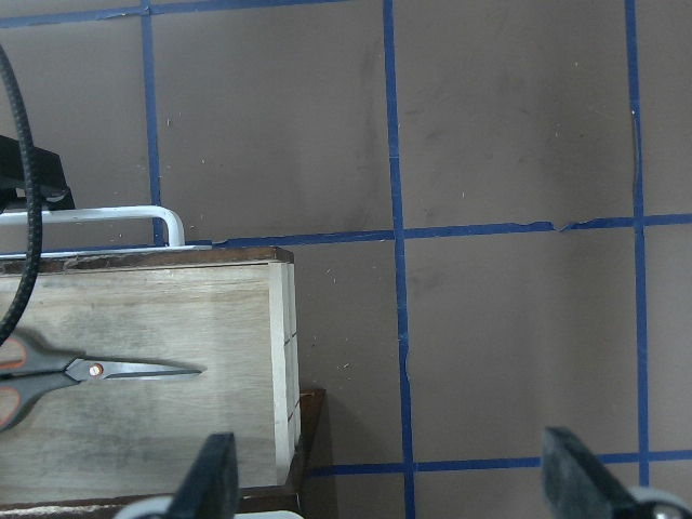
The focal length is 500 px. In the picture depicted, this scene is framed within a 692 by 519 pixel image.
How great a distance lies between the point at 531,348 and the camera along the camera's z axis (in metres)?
0.503

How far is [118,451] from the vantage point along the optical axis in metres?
0.388

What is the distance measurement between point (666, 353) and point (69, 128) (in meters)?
0.640

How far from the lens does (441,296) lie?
1.650ft

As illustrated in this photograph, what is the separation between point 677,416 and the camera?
1.647 feet

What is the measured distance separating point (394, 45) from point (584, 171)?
0.224 m

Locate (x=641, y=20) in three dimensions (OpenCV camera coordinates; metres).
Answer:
(0.286, -0.234, 0.484)

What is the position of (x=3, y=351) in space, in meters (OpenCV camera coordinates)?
(-0.270, 0.072, 0.393)

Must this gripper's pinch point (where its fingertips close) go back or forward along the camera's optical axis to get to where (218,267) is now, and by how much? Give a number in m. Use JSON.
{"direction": "forward", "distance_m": 0.192}

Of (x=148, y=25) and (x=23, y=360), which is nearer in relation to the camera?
(x=23, y=360)

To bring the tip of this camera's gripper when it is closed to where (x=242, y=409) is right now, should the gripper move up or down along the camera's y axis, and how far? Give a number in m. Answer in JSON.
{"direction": "down", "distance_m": 0.056}

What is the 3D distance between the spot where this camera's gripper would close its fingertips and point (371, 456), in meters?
0.380

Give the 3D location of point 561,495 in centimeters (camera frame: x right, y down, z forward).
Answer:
(5.7, 6.2, 13.3)

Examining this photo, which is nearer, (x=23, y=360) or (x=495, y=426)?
(x=23, y=360)

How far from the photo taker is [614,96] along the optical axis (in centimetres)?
48.9

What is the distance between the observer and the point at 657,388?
501 mm

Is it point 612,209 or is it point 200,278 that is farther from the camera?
point 612,209

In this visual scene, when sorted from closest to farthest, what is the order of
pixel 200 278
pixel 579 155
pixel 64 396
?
pixel 200 278 < pixel 64 396 < pixel 579 155

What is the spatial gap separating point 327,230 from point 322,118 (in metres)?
0.111

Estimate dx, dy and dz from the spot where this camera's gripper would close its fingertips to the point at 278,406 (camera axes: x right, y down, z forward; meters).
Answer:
(-0.058, 0.040, 0.177)

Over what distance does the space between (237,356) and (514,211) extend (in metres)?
0.299

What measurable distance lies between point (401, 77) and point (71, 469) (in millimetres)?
448

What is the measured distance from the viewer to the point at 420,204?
0.499 metres

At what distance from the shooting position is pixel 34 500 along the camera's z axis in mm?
390

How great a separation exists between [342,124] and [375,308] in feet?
0.611

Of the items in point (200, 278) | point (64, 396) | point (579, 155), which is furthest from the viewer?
point (579, 155)

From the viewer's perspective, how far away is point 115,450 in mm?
388
